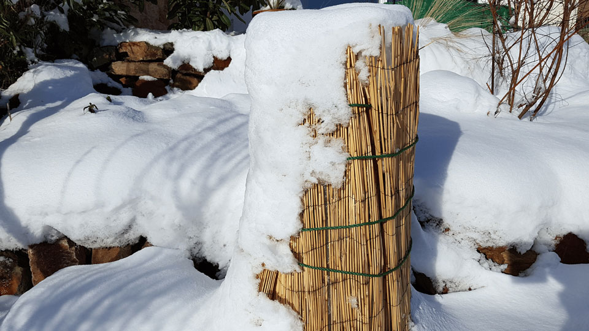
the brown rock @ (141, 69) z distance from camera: 2.87 metres
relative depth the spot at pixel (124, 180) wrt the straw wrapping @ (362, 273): 0.48 metres
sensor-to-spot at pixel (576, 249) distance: 1.58 metres
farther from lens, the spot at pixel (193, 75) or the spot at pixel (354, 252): the spot at pixel (193, 75)
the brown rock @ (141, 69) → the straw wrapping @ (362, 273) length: 2.23 metres
